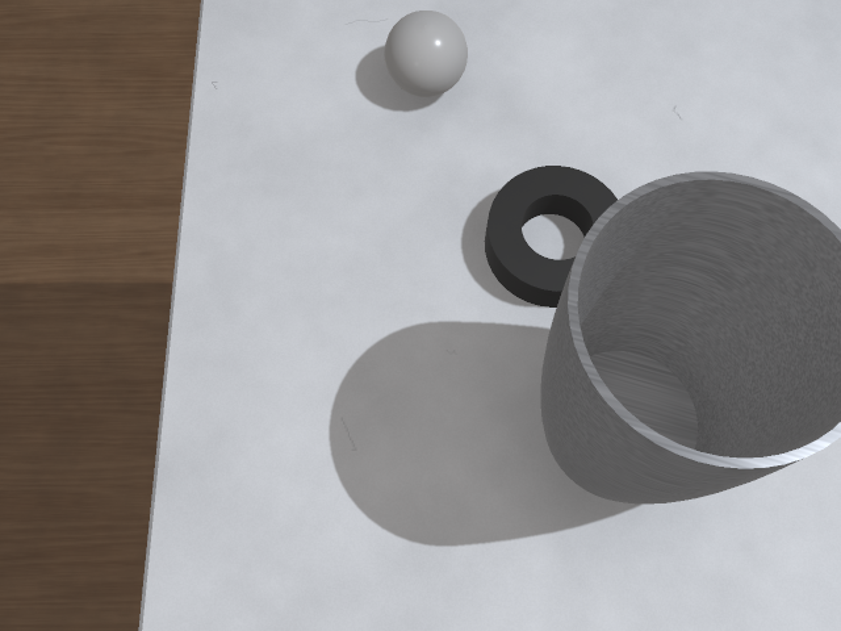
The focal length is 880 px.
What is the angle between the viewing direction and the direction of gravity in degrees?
21°
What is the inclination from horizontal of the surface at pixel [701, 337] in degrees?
82°
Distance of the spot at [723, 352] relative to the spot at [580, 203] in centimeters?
9.3 centimeters
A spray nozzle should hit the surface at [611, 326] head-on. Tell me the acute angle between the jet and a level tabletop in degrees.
8°
